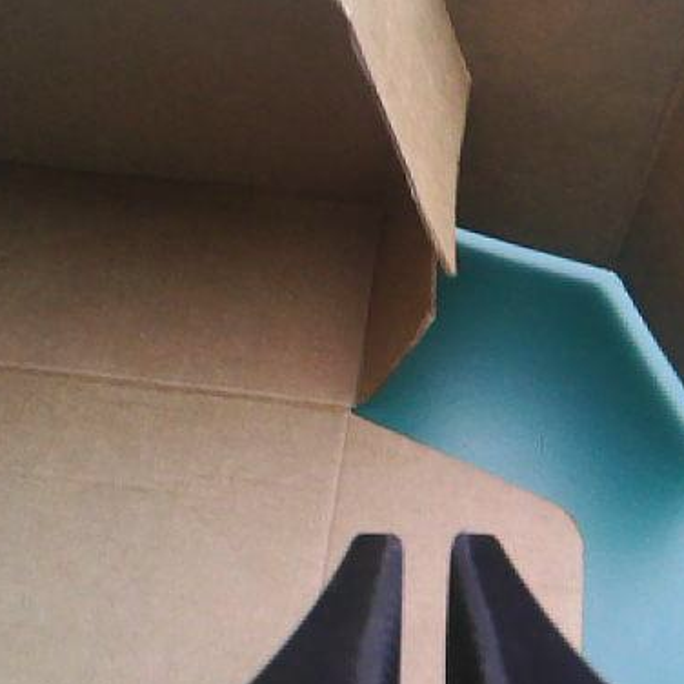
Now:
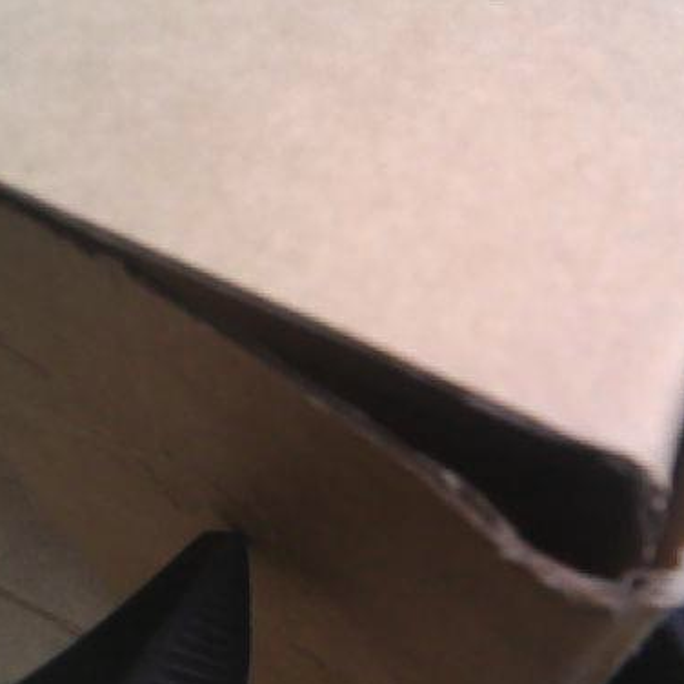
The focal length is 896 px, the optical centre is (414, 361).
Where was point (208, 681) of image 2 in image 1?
on the gripper
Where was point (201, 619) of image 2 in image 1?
on the gripper
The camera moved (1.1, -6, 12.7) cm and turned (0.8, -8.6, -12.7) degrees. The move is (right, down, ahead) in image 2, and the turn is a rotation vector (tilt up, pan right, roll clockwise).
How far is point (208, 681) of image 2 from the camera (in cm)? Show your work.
In image 1: it moves with the camera, so can't triangulate
Depth by eye ≈ 10.2 cm
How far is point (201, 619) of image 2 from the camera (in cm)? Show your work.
In image 1: it moves with the camera, so can't triangulate
Depth by eye ≈ 9.7 cm
